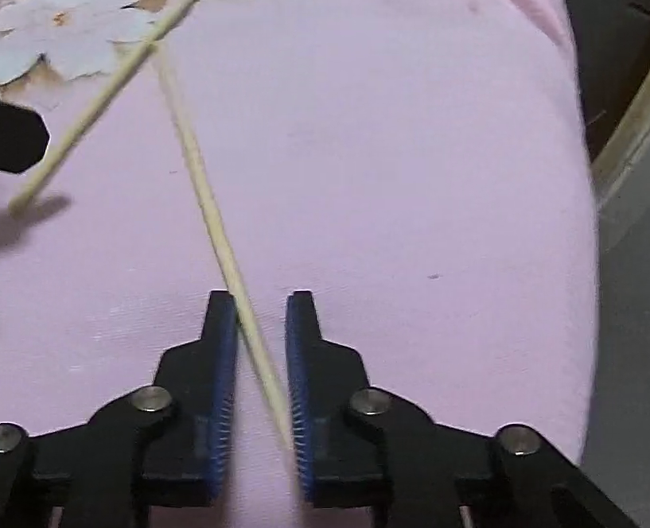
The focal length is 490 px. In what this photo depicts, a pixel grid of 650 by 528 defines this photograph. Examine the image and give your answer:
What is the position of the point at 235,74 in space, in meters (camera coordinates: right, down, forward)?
(-0.037, -0.079, 0.192)

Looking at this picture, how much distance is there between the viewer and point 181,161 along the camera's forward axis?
0.520 ft

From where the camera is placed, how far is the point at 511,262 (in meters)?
0.155

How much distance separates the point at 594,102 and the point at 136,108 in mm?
1284

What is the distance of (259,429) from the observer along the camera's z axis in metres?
0.114

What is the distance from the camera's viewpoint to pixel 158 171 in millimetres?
154

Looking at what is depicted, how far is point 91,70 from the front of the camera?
17.6cm

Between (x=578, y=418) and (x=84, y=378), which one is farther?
(x=578, y=418)

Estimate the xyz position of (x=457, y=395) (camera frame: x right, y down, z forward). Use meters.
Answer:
(0.036, 0.036, 0.127)

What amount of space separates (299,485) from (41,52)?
0.195 m

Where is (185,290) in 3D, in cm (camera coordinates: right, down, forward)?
(-3.8, 0.8, 13.2)

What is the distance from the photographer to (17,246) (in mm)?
125

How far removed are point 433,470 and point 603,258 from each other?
112.4cm

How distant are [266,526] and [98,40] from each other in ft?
0.668

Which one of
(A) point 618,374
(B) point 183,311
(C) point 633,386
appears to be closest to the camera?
(B) point 183,311

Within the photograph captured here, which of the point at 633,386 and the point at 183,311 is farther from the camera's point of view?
the point at 633,386

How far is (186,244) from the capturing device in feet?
0.459

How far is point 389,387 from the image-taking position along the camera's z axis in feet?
0.410

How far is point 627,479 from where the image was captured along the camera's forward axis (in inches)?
26.32

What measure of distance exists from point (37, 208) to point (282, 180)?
8.1 centimetres

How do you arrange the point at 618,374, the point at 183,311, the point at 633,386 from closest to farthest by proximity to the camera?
the point at 183,311 → the point at 633,386 → the point at 618,374

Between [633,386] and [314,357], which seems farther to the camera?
[633,386]

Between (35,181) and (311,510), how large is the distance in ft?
0.425
